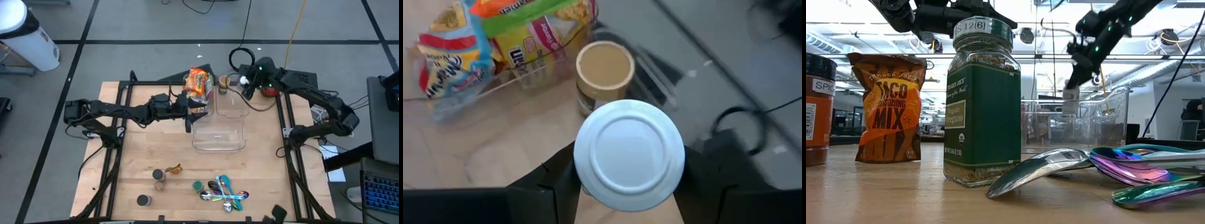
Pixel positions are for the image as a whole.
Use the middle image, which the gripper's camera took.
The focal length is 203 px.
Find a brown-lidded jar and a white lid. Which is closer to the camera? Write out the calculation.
Brown-lidded jar: at (604, 65), depth ≈ 20.2 cm
White lid: at (629, 154), depth ≈ 8.1 cm
Depths: 8.1 < 20.2
Closer to the camera: white lid
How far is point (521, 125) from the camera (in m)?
0.29
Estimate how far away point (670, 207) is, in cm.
26.2
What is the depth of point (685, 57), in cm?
141.3
